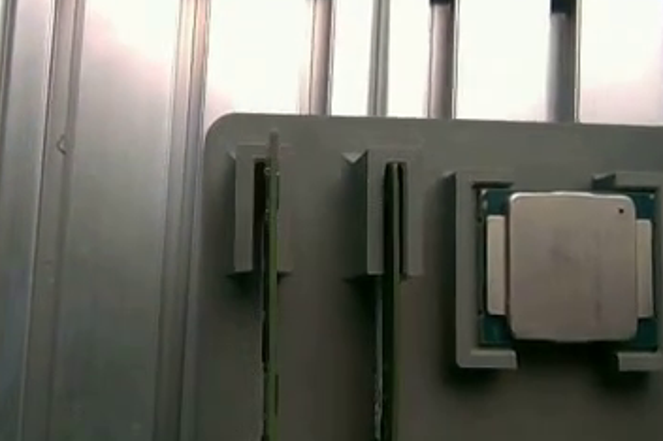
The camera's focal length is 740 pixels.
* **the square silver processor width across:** 3.8 centimetres.
